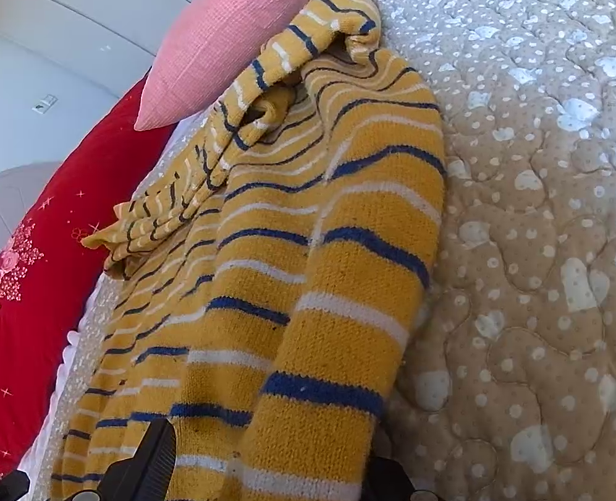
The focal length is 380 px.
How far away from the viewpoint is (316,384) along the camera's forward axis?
0.269 ft

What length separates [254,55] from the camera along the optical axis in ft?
1.93

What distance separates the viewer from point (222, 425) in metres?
0.12

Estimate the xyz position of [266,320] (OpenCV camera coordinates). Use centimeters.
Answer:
(-1.5, 2.5, 13.6)

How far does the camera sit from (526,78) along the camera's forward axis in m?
0.13

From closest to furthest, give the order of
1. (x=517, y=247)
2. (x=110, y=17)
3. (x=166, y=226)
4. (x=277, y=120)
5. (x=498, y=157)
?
(x=517, y=247), (x=498, y=157), (x=277, y=120), (x=166, y=226), (x=110, y=17)

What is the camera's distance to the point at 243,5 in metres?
0.50

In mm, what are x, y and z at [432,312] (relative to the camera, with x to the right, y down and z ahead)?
(39, 18, 114)

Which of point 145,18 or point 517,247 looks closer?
point 517,247

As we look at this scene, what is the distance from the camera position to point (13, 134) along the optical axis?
1554 mm

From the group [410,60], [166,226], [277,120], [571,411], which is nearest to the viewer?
[571,411]

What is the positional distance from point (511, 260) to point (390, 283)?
39 mm

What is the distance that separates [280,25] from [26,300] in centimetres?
64.8

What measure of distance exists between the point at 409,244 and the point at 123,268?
1.366 ft

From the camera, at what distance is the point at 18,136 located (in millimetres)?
1579

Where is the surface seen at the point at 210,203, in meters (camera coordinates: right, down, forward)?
(-0.074, -0.038, 0.290)

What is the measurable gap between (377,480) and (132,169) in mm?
873

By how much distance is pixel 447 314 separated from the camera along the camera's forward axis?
0.359 feet

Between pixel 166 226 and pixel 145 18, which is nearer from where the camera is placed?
pixel 166 226

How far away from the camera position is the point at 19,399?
0.51m

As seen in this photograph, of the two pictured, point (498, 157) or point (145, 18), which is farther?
point (145, 18)

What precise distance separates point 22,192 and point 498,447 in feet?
6.53

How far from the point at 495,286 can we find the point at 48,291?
0.71 m
